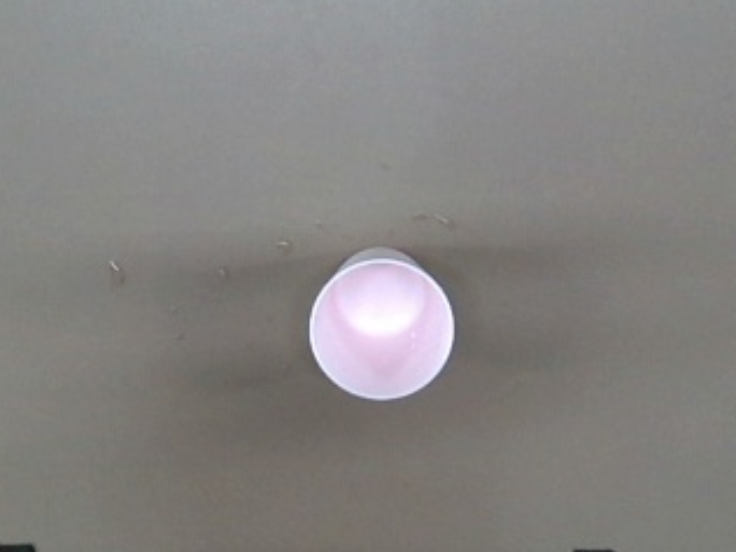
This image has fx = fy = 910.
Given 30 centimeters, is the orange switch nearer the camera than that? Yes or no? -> No orange switch in view, so I can't say.
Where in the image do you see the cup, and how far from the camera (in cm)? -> 383,322, 55.9 centimeters
